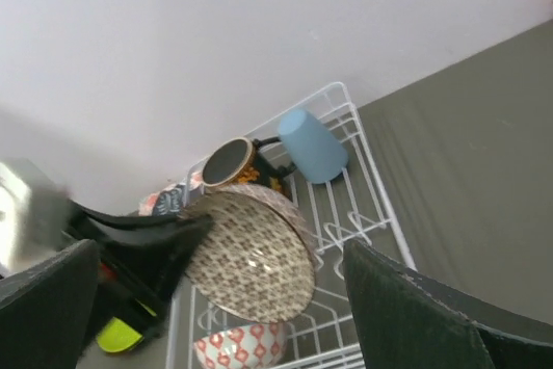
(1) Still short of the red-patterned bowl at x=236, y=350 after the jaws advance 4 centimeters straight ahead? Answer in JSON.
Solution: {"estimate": true}
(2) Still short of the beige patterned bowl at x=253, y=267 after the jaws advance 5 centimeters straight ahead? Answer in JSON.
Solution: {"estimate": true}
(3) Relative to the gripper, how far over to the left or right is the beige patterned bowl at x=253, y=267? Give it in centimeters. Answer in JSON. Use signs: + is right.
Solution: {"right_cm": 2.2}
